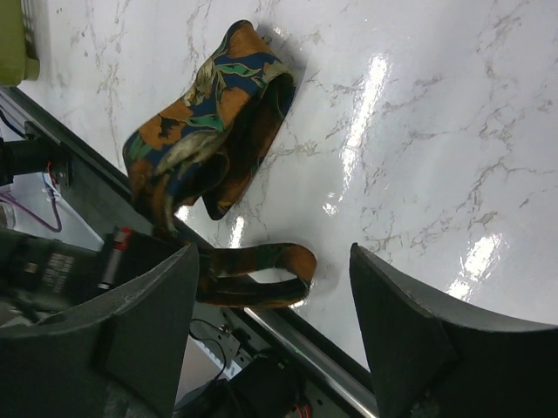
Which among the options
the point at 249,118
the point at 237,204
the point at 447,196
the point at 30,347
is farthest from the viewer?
the point at 237,204

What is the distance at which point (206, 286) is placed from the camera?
0.326 m

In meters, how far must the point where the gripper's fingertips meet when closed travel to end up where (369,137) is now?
0.141

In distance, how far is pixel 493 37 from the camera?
0.618 ft

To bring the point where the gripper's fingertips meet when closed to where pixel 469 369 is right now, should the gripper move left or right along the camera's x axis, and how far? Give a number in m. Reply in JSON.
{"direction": "right", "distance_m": 0.034}

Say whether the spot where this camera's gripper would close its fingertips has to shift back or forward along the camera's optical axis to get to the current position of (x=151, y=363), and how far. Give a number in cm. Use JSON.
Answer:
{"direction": "back", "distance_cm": 5.5}

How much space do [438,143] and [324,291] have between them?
0.160 metres

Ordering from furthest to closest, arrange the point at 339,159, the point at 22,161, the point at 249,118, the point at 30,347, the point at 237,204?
1. the point at 22,161
2. the point at 237,204
3. the point at 249,118
4. the point at 339,159
5. the point at 30,347

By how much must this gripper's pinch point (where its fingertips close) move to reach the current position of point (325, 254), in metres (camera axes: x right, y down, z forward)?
(0.044, 0.019, 0.150)

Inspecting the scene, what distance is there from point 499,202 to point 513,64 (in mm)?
79

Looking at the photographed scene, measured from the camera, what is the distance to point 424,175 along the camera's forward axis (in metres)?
0.230

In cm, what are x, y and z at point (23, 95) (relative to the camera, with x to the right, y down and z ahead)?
(-51.5, -23.3, 68.5)

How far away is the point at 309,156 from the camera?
0.284m

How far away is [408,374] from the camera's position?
83 millimetres

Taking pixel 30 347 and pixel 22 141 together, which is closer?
pixel 30 347

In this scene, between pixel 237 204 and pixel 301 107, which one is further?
pixel 237 204

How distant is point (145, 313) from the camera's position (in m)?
0.090

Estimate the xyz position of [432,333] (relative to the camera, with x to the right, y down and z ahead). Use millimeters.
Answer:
(32, 26, 70)

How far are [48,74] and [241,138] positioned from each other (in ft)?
1.587

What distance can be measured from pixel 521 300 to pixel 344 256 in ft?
0.407

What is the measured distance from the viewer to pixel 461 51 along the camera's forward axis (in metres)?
0.199

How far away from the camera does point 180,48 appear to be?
1.159 feet

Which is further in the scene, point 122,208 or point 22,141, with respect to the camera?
point 22,141

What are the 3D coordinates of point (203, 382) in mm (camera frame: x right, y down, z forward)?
(-107, 251, 491)

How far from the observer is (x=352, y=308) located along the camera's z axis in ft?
0.968

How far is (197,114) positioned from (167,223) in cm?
9.6

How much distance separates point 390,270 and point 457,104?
0.480 ft
